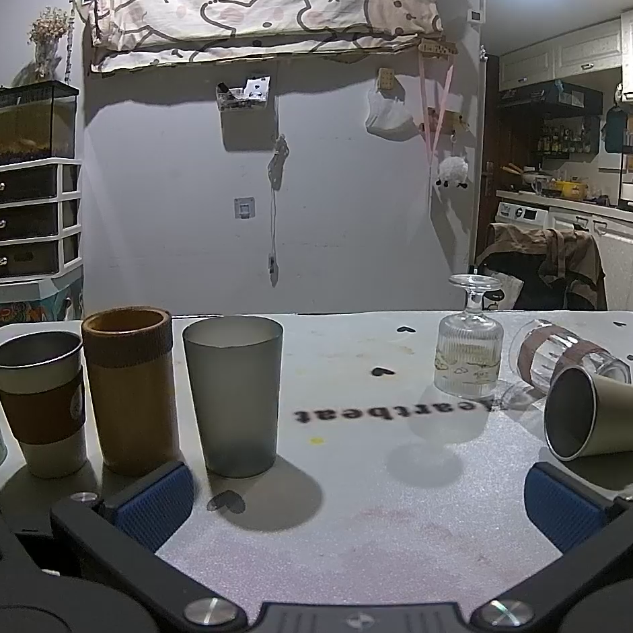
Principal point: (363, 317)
**Question:** What are the camera-frame x, y, z coordinates of the frosted grey tumbler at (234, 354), in cm? The axes are x right, y up, z backward.
**Answer:** (-8.5, -0.4, -33.7)

**Question:** Using the camera axes x right, y up, z backward, what are the x, y, z coordinates of the brown-sleeved cup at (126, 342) in cm?
**Answer:** (-16.3, 0.5, -32.7)

